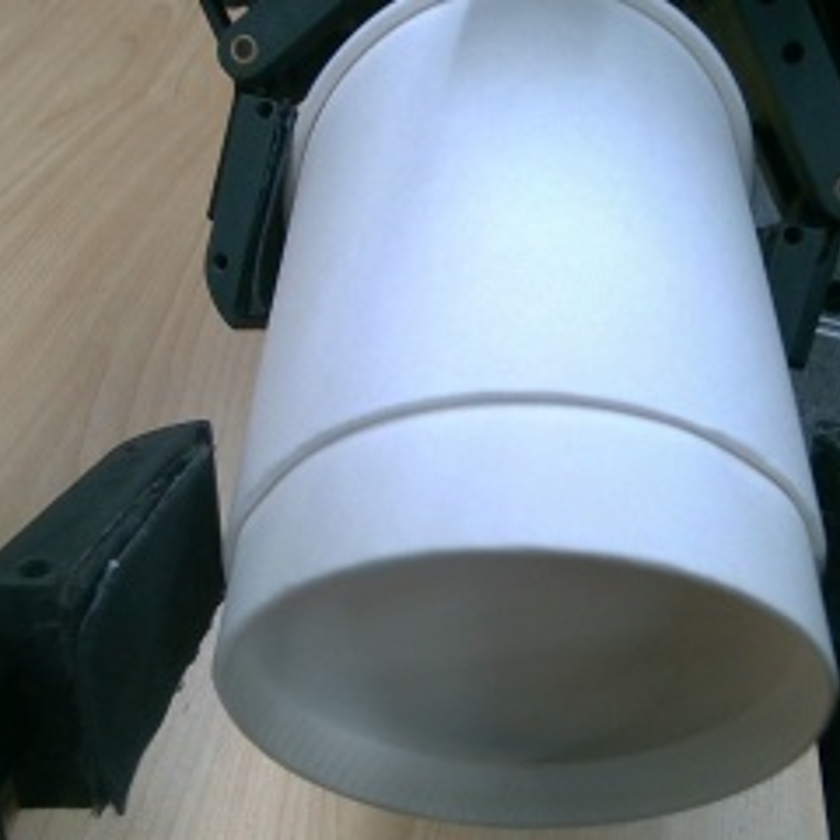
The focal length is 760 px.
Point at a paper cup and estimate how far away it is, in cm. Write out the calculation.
Location: (523, 652)
Edge pixels: (253, 413), (796, 413)
Size in the image = 796 - 253 = 543 px
Real size: about 5.3 cm
Depth = focal length * real size / size in the image = 760 * 5.3 / 543 = 7.4 cm
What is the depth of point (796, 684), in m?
0.066
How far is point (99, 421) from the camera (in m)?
0.266
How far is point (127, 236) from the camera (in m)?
0.325
